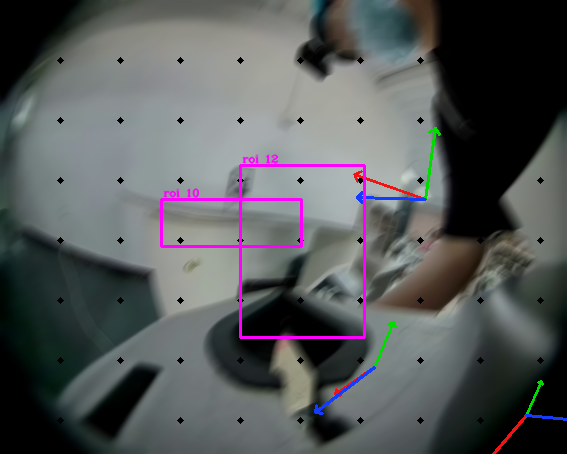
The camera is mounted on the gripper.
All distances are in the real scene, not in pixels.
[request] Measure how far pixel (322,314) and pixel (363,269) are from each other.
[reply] Approx. 135.2 centimetres
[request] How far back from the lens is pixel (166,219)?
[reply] Approx. 26.2 centimetres
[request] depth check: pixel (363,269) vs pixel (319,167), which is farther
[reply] Pixel (363,269)
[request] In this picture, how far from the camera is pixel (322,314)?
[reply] Approx. 6.7 centimetres
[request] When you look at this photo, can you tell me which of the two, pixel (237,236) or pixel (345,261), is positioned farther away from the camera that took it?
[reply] Pixel (345,261)
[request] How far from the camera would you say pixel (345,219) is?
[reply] Approx. 122.8 centimetres
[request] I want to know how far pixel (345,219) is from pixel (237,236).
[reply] Approx. 112.6 centimetres
